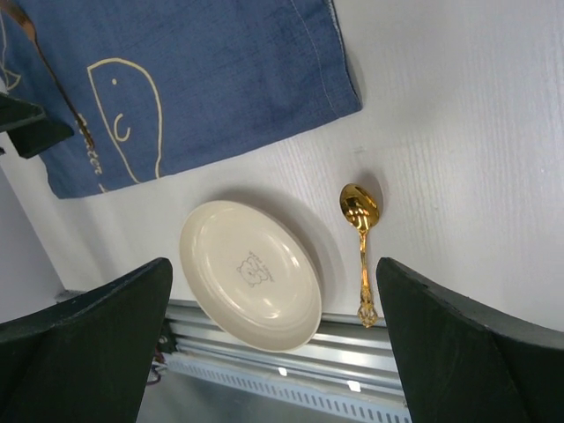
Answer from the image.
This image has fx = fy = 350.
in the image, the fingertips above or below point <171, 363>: above
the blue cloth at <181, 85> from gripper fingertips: 28.1cm
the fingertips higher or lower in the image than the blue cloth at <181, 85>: lower
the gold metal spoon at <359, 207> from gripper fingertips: 16.9cm
